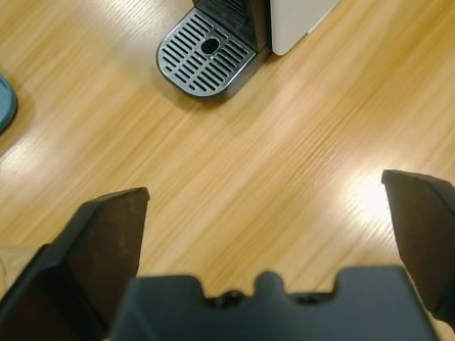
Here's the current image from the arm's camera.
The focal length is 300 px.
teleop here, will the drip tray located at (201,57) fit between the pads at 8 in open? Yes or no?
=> yes
